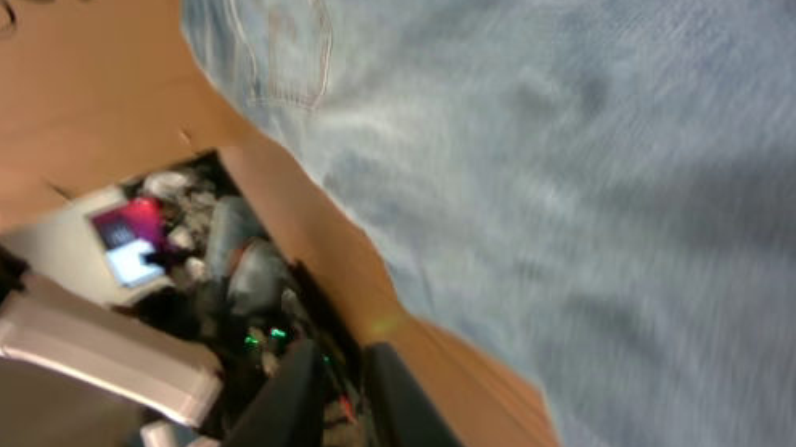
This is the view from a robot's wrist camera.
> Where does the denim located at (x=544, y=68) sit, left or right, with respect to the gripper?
Right, as far as I can tell.
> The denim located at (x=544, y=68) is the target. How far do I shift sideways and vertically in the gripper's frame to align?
Shift 6.7 cm right and 3.2 cm up.
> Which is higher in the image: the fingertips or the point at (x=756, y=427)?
The fingertips are higher in the image.
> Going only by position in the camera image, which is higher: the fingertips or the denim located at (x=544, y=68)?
The denim located at (x=544, y=68) is higher in the camera image.
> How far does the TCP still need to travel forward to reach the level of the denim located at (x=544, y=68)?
10.0 cm more.
